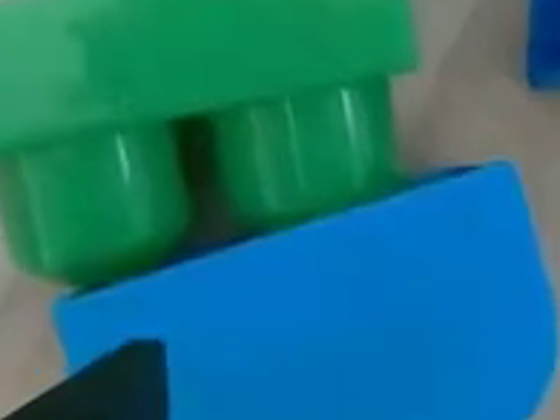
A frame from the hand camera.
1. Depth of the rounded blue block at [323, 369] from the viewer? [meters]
0.123 m.
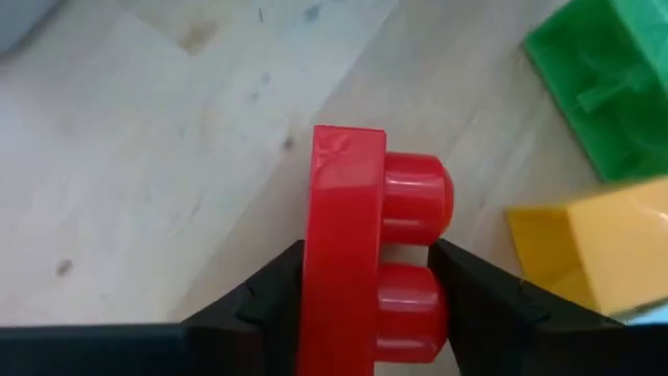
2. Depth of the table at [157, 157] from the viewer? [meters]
0.115 m.
